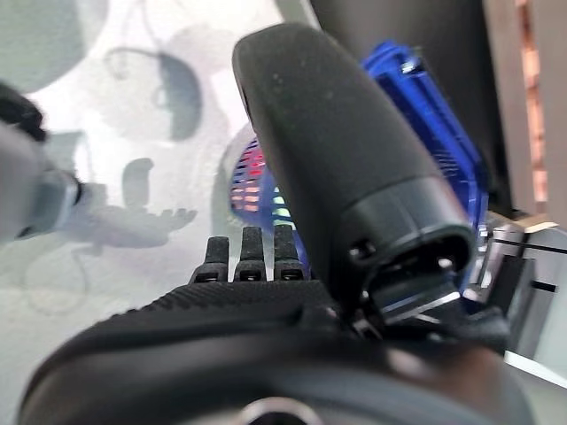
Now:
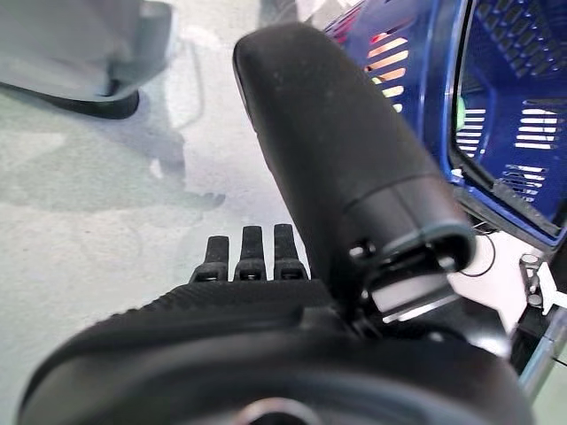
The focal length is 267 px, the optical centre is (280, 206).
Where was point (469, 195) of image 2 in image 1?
hidden
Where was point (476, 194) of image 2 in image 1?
hidden
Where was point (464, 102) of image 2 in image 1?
hidden
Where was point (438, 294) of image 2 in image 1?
on the gripper
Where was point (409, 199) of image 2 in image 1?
on the gripper
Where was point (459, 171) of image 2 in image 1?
hidden
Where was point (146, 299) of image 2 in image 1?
hidden
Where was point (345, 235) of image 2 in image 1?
on the gripper
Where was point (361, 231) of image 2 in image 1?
on the gripper
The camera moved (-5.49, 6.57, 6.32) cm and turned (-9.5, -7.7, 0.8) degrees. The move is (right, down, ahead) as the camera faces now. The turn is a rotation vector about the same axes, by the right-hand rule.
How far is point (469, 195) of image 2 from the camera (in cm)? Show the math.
Match in image 1: hidden, so can't triangulate
Estimated depth ≈ 26.1 cm
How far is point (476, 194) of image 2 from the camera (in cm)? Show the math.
Match in image 1: hidden, so can't triangulate
Estimated depth ≈ 26.5 cm
